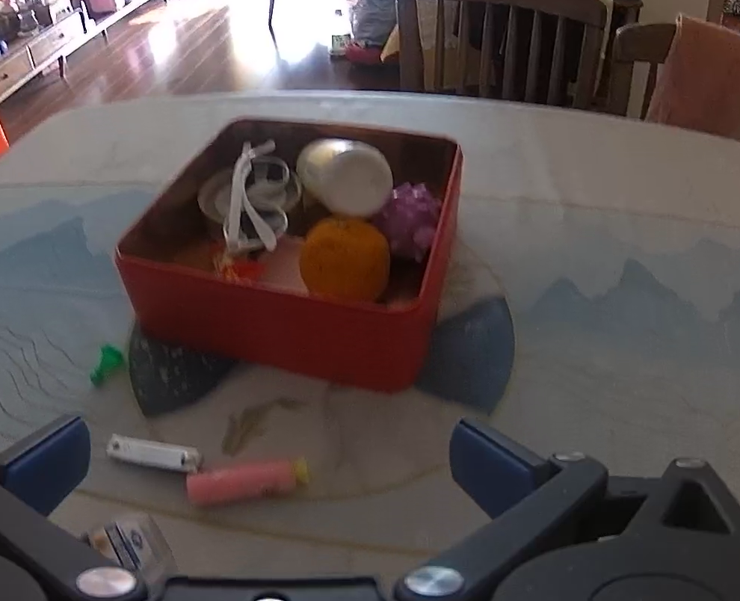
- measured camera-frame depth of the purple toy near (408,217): 33.8 centimeters
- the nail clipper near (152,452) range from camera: 26.3 centimeters
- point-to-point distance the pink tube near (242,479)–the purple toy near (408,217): 18.2 centimeters
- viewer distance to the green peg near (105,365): 30.5 centimeters
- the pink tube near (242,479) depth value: 24.6 centimeters
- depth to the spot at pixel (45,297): 35.5 centimeters
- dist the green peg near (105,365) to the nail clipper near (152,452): 7.4 centimeters
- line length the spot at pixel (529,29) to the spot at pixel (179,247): 103.5 centimeters
